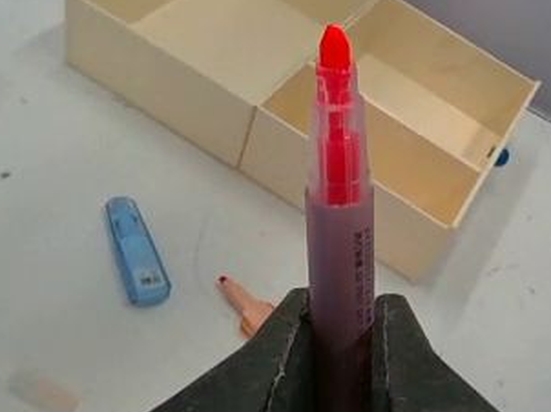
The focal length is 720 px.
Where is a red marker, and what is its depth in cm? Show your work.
Position in the image: (340, 278)
Endpoints: (309, 282), (374, 280)
Size in pixels = sqrt((374 - 309)^2 + (282 - 280)^2) = 65 px
Real size ≈ 1.1 cm
Depth = focal length * real size / size in pixels = 720 * 1.1 / 65 = 12.2 cm
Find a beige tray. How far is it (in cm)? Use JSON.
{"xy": [161, 77], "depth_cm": 53.0}
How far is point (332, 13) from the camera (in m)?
0.70
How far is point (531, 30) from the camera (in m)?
0.76
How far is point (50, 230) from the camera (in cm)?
47.4
